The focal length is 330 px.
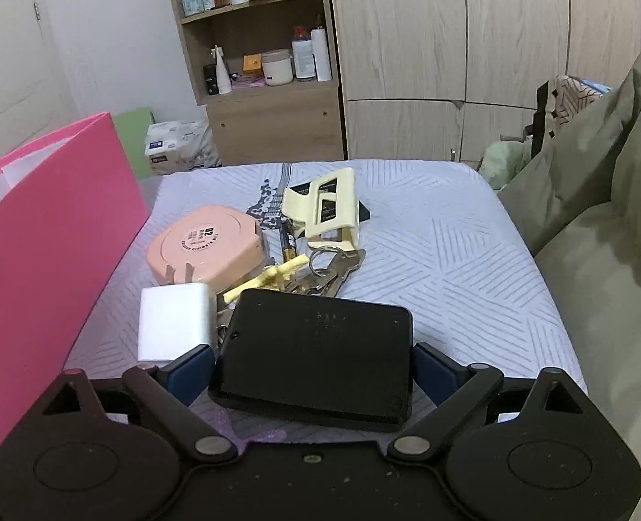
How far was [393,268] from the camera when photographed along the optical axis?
0.22 metres

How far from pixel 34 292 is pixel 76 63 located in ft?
5.73

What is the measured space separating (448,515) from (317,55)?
117.3 cm

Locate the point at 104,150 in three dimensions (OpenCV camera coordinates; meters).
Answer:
(-0.174, -0.092, 0.222)

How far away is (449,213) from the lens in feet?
0.84

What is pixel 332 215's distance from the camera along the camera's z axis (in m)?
0.22

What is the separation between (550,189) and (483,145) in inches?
30.06

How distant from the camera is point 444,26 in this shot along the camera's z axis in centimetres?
76.7

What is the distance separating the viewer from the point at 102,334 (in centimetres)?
19.6

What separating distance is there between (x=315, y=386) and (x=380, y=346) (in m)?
0.03

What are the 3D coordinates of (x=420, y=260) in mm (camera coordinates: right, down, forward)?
(67, 0, 220)

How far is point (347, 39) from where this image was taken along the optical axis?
0.84 m

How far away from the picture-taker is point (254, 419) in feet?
0.46

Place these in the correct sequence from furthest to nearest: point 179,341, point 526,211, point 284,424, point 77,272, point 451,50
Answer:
point 451,50
point 526,211
point 77,272
point 179,341
point 284,424

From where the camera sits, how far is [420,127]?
1.01m

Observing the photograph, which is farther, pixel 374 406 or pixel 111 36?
pixel 111 36

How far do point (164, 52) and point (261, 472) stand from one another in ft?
5.34

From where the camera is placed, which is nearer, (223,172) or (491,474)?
(491,474)

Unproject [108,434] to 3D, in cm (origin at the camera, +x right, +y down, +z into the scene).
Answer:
(-4.3, 3.4, 5.1)

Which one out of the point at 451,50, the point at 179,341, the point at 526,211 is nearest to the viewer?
the point at 179,341

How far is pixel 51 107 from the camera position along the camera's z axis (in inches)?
44.21

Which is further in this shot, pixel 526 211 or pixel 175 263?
pixel 526 211

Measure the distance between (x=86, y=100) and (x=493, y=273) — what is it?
1907mm
